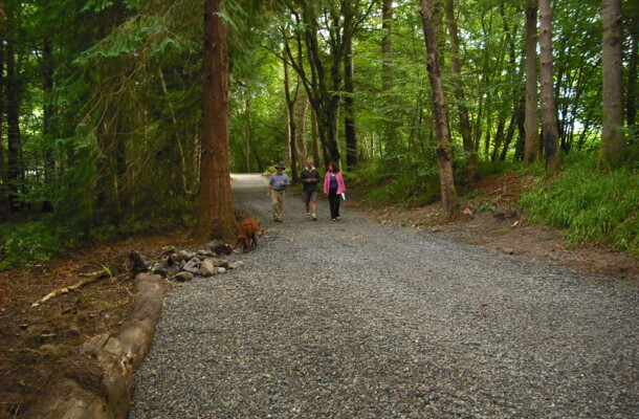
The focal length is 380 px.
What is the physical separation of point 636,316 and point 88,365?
5.29m

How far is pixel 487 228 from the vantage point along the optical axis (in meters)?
9.12

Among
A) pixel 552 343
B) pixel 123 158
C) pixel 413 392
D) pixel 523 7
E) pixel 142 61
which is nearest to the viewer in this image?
pixel 413 392

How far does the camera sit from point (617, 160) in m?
8.58

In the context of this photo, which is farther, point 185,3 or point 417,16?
point 417,16

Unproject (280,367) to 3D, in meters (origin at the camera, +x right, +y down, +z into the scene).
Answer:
(-0.34, 1.38, 3.33)

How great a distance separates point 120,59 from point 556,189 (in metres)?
10.1

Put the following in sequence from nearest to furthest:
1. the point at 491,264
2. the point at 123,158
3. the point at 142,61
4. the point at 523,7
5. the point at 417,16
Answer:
the point at 491,264
the point at 142,61
the point at 123,158
the point at 523,7
the point at 417,16

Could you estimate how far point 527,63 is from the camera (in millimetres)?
11984

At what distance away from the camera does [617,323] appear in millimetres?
3961

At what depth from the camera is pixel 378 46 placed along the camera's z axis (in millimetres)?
20984

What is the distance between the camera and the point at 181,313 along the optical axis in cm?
470

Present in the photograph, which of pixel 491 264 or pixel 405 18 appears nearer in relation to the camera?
pixel 491 264

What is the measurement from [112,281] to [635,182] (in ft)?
31.9

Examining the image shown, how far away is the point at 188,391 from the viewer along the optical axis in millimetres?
3051

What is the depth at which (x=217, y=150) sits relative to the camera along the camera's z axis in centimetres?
877

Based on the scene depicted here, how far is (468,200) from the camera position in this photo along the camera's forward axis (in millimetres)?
11469

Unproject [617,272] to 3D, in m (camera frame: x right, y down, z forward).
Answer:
(4.34, 0.92, 5.55)

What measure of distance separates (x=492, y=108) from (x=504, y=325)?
12554 mm

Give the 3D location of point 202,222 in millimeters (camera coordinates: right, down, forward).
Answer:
(-2744, 308, 8938)

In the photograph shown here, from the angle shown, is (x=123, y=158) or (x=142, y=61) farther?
(x=123, y=158)

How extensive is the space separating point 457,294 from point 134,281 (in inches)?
187

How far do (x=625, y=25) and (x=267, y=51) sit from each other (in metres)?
15.3
